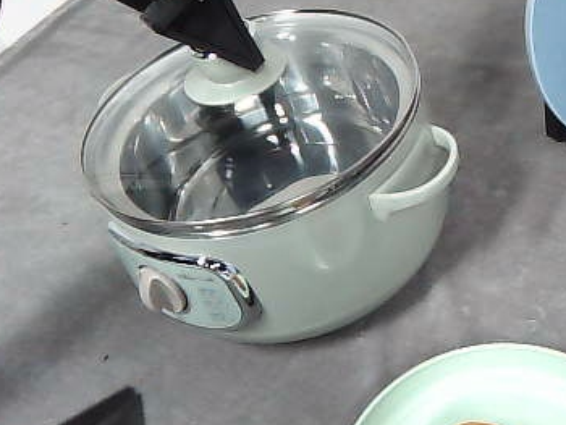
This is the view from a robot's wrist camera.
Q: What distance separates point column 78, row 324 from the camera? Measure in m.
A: 0.621 m
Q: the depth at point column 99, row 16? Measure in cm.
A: 100.2 cm
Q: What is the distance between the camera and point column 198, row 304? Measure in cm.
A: 47.9 cm
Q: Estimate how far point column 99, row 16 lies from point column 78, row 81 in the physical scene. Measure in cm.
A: 14.4 cm
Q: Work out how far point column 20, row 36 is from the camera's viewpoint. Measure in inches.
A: 40.2 in
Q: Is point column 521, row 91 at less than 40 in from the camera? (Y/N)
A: Y
